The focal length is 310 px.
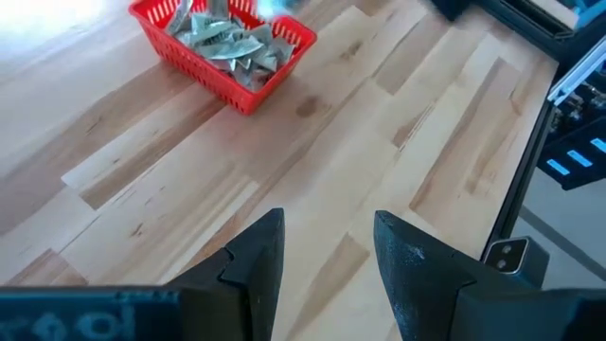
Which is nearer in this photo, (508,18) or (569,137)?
(569,137)

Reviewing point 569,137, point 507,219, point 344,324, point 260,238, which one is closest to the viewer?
point 260,238

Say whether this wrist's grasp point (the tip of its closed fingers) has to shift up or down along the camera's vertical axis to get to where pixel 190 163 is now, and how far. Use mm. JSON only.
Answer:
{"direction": "up", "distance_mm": 28}

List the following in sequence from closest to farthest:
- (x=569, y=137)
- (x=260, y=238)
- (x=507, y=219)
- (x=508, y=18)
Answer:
(x=260, y=238), (x=507, y=219), (x=569, y=137), (x=508, y=18)

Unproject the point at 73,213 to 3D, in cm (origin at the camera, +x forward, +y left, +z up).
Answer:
(25.2, 19.3, -3.4)

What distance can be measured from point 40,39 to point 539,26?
711 mm

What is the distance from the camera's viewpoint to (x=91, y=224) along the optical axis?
0.828ft

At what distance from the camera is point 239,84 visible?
0.277 meters

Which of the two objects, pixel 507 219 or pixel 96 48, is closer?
pixel 96 48

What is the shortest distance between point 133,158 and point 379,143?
25.7cm

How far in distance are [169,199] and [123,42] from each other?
0.192 m

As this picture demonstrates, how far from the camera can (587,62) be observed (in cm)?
43.4

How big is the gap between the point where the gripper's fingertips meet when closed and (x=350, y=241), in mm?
199

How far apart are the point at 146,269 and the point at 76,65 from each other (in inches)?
8.70

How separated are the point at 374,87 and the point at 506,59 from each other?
0.869ft

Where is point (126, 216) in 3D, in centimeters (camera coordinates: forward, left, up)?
(26.1, 15.4, -3.7)

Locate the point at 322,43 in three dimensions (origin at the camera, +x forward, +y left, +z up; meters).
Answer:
(0.404, -0.023, 0.172)

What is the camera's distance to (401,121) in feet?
1.243

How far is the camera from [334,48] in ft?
1.330

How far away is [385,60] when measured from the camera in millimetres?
420

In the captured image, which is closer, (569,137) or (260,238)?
(260,238)

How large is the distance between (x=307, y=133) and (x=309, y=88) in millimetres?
63

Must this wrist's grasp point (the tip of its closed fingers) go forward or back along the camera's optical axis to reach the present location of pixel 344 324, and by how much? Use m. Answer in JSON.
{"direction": "forward", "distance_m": 0.158}

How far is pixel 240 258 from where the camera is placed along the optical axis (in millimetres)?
70

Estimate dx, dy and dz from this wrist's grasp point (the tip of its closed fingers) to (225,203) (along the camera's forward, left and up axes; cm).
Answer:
(17.6, 8.4, -0.9)

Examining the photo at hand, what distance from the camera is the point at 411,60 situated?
1.419 feet

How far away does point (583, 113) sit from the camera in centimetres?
46.0
